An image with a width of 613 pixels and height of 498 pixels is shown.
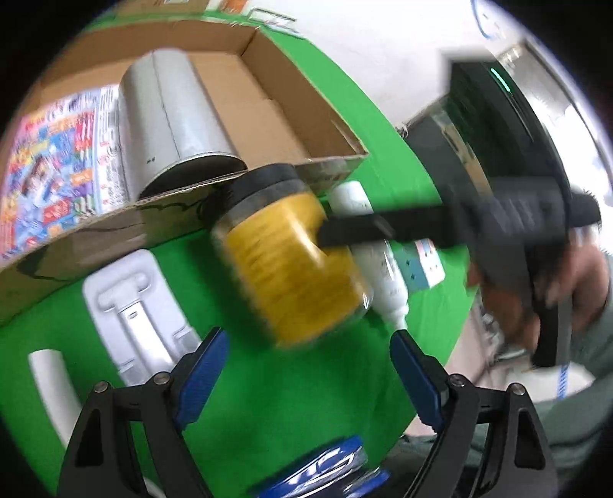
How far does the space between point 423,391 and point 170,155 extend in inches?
6.30

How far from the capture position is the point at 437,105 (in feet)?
5.30

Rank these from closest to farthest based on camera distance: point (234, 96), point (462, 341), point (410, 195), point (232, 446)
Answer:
point (232, 446), point (234, 96), point (410, 195), point (462, 341)

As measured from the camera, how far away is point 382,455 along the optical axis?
201 mm

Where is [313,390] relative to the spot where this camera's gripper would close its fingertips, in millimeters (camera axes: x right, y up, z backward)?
(6, -79, -61)

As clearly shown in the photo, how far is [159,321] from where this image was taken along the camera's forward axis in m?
0.13

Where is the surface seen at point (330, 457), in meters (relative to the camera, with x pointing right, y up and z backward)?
(0.021, -0.170, -0.157)

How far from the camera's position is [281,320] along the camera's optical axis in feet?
0.43

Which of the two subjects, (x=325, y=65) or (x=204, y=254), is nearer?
(x=204, y=254)

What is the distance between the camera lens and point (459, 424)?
4.6 cm

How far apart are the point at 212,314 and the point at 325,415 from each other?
0.14 meters

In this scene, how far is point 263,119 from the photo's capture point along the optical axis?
0.26 metres

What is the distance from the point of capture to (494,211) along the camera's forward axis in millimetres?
68

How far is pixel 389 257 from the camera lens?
0.23 metres

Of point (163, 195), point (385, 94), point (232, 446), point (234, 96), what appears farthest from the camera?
point (385, 94)

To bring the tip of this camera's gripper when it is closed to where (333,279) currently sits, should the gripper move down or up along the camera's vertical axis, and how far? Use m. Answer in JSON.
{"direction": "up", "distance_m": 0.027}

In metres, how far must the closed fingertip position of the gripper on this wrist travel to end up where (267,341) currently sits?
0.07

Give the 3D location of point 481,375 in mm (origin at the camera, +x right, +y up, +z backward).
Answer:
(1841, -1186, -1793)

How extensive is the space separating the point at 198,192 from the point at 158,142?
0.04 metres

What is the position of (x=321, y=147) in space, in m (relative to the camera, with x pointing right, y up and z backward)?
(0.018, 0.140, -0.260)

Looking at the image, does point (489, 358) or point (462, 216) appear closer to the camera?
point (462, 216)

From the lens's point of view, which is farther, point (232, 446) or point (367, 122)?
point (367, 122)

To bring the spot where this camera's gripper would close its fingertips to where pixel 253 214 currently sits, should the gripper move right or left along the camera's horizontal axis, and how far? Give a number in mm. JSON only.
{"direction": "left", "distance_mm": 29}

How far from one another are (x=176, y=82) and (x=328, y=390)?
0.944ft

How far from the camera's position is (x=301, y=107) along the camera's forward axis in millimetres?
257

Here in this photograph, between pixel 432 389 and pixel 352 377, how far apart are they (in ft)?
0.55

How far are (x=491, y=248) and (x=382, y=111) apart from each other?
1976 millimetres
